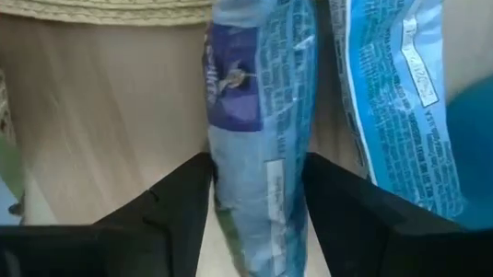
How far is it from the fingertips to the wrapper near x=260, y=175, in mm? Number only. 25
